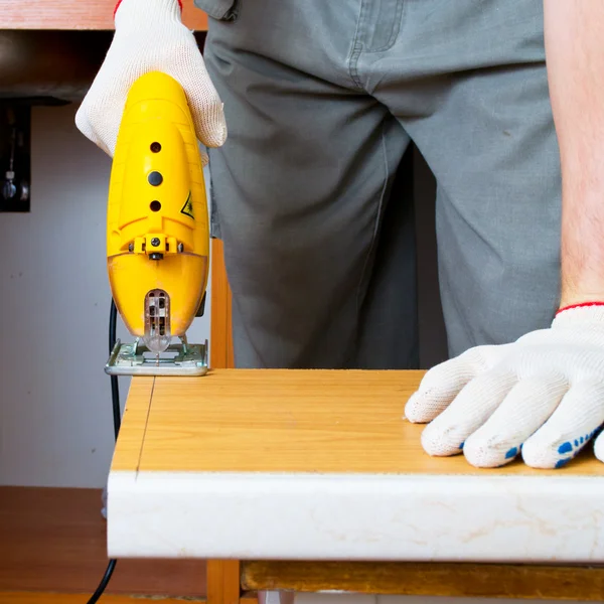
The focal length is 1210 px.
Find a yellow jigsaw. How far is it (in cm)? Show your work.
Pixel: (156, 232)
Edge pixels: (156, 71), (159, 373)
Apparent span = √((159 - 156)² + (373 - 71)²) = 302 px
Real span ≈ 21.0 cm
Distance = focal length × real span / apparent span = 1210 × 21.0 / 302 = 84.1 cm
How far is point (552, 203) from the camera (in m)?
1.021
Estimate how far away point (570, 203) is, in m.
0.820
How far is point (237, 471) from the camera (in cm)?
64.8
